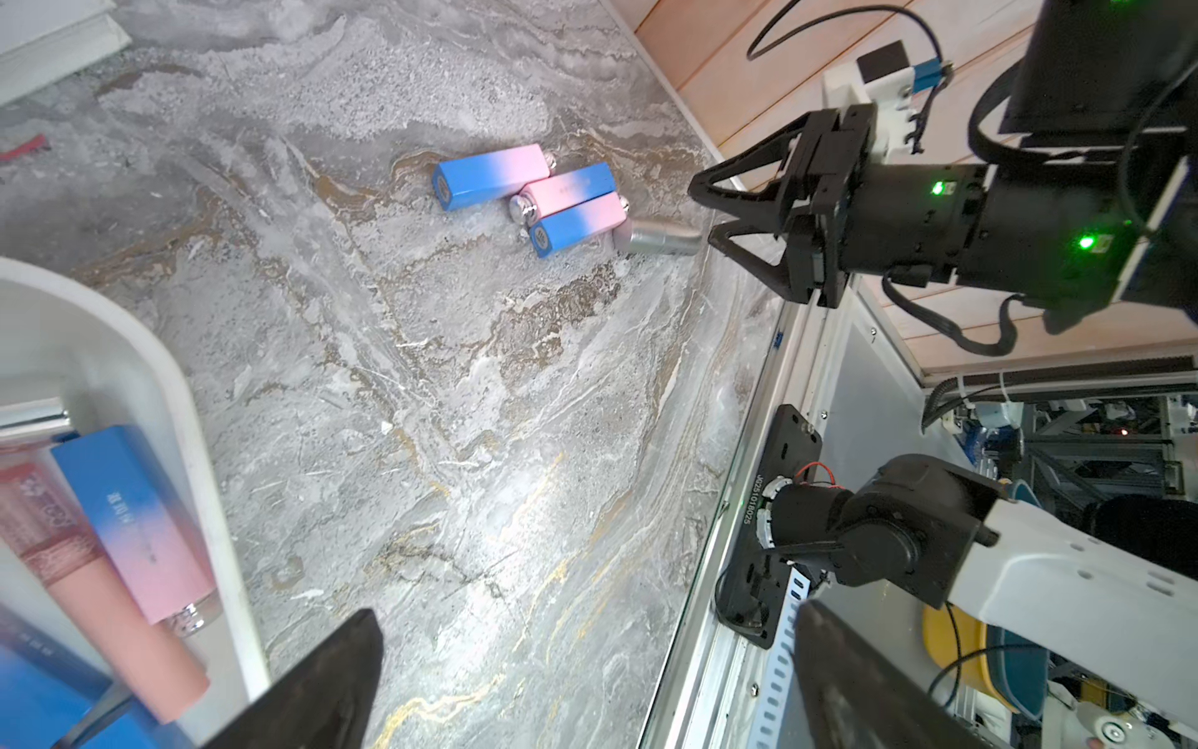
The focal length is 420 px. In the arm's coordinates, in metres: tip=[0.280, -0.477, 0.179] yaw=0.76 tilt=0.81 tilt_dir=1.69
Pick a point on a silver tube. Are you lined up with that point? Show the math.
Silver tube: pixel (659, 236)
Spot straight below the gripper: (433, 523)
Offset right in the image ~ 0.159 m
Offset up in the image ~ 0.192 m
Image right, in the arm's axes = (cos(yaw), sin(yaw)) = (cos(0.76), sin(0.76)) = (0.725, 0.689)
Image up, in the arm's axes = (-sin(yaw), cos(yaw)) = (-0.689, 0.725)
Move = offset right * image right + offset up * image up = 0.159 * (0.725, 0.689) + 0.192 * (-0.689, 0.725) = (-0.017, 0.249) m
New position = tip + move = (0.280, -0.477) + (-0.017, 0.249) = (0.263, -0.228) m
Distance to move = sqrt((-0.017)**2 + 0.249**2) = 0.250 m
Lined up (within 0.02 m)? 0.250 >= 0.02, so no
